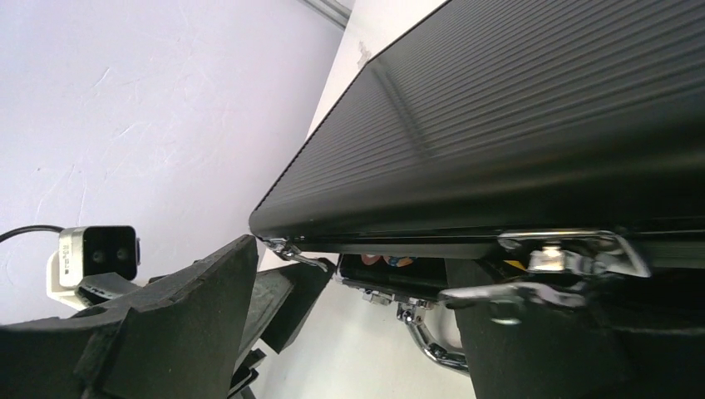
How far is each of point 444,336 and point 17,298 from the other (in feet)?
2.030

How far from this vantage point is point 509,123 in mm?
99

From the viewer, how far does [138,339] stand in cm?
6.5

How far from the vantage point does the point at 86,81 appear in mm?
558

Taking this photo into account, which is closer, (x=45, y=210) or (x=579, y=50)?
(x=579, y=50)

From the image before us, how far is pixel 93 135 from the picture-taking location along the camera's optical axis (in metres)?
0.562

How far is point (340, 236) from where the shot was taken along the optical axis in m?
0.155

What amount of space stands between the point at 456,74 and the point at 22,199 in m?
0.647

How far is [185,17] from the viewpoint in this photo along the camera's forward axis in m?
0.630

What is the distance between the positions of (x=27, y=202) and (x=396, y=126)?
2.029ft

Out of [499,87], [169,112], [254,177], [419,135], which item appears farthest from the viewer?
[254,177]

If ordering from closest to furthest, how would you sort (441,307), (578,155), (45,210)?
(578,155)
(441,307)
(45,210)

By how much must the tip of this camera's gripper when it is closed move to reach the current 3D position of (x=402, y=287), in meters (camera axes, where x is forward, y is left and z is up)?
(0.081, -0.032, -0.039)

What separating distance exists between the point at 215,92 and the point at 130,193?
8.94 inches

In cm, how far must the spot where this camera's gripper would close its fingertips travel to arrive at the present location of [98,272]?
20.3

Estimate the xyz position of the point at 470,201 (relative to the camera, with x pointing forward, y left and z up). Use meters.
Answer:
(0.094, -0.030, -0.001)

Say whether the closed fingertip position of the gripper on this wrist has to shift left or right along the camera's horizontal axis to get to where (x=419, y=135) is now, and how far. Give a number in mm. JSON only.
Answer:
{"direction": "right", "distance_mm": 26}

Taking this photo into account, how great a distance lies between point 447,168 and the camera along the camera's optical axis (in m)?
0.107

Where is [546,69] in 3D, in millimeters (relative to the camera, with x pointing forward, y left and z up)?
(104, -56, 38)

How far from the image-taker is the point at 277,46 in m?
0.708

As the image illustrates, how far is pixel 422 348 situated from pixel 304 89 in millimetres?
617

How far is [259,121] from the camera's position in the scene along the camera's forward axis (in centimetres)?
68.9

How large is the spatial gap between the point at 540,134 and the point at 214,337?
101 mm

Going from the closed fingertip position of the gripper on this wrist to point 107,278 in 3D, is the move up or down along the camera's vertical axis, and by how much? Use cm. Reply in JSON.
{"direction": "down", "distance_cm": 3.6}

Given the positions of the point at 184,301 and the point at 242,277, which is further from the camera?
the point at 242,277

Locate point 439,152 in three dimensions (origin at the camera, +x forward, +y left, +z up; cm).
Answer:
(11.7, -2.7, 1.5)
